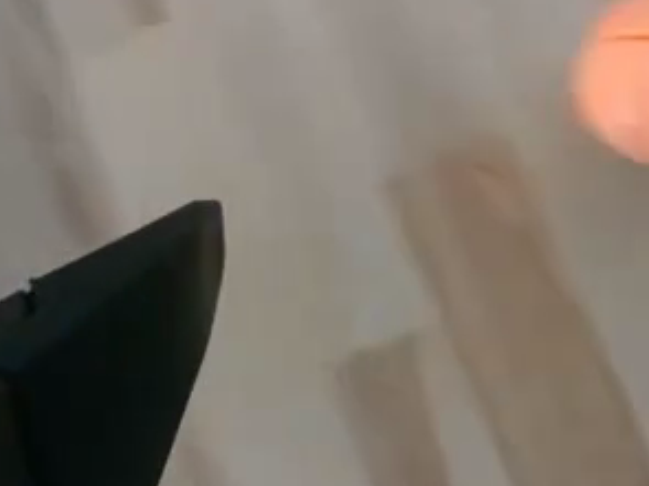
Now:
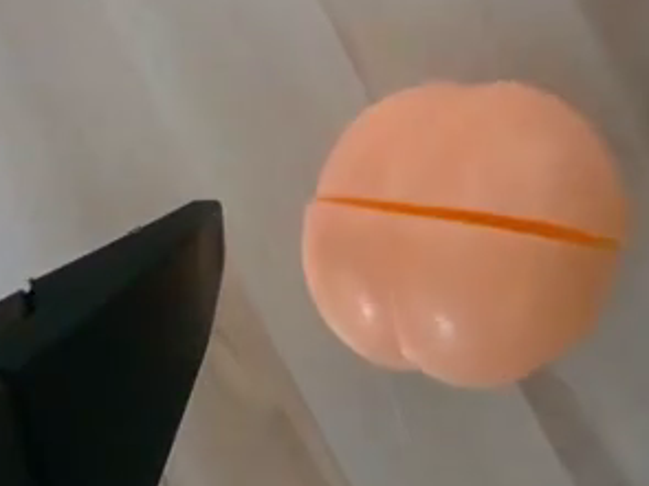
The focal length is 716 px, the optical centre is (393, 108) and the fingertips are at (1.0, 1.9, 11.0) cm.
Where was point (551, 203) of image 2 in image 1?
out of view
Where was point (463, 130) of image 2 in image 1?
out of view
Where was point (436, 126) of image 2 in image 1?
out of view
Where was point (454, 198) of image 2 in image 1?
out of view
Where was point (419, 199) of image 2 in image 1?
out of view
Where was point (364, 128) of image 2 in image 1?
[621, 7]
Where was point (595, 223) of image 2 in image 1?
out of view
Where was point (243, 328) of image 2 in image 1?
[505, 163]
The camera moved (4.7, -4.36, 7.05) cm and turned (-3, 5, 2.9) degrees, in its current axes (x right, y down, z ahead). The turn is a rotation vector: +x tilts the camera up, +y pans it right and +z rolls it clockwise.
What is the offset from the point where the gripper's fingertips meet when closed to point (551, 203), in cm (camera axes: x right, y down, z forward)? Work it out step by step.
Match in image 1: out of view, so can't triangulate
Depth ≈ 10.1 cm
Right of the camera = (x - centre x) · depth / focal length = (551 - 393) · 10.1 / 716 = 2.2 cm
Down from the camera = (y - centre y) · depth / focal length = (203 - 108) · 10.1 / 716 = 1.3 cm
Offset = (right, down, depth) - fingertips = (2.2, 1.3, 10.1) - (1.0, 1.9, 11.0) = (1.2, -0.6, -0.9) cm
Between the fingers? yes
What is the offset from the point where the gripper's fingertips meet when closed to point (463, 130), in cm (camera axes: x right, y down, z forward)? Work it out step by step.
Match in image 1: out of view, so can't triangulate
Depth ≈ 11.0 cm
Right of the camera = (x - centre x) · depth / focal length = (463 - 393) · 11.0 / 716 = 1.1 cm
Down from the camera = (y - centre y) · depth / focal length = (130 - 108) · 11.0 / 716 = 0.3 cm
Offset = (right, down, depth) - fingertips = (1.1, 0.3, 11.0) - (1.0, 1.9, 11.0) = (0.1, -1.6, 0.0) cm
Between the fingers? maybe
